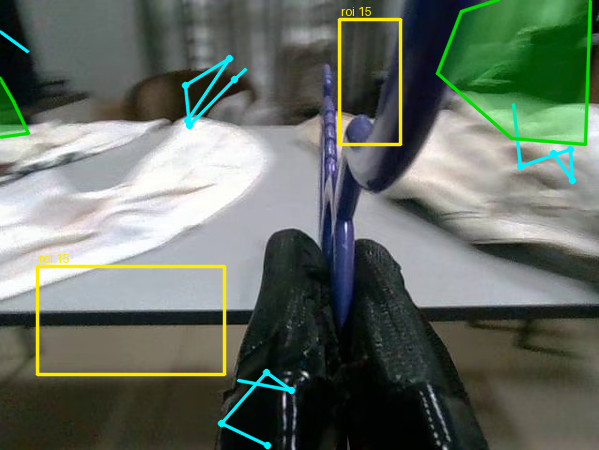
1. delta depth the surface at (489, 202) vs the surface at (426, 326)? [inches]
roughly 13.0 in
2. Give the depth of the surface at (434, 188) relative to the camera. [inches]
roughly 17.0 in
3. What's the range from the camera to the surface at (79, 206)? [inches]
roughly 14.9 in
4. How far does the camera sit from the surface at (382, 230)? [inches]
roughly 16.7 in
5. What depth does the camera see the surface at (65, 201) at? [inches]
roughly 14.7 in
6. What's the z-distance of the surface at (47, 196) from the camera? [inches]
roughly 14.7 in
